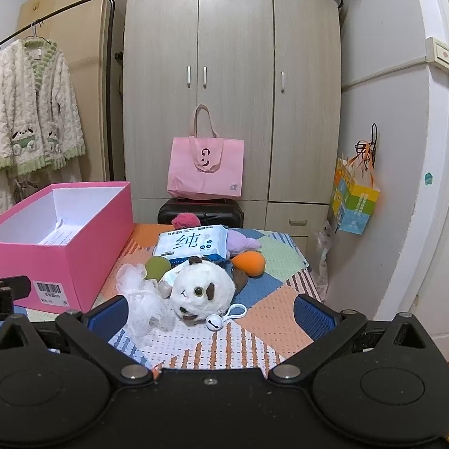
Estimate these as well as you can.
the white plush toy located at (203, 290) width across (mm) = 75
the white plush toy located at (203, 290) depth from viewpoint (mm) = 292
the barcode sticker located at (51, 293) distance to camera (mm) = 286
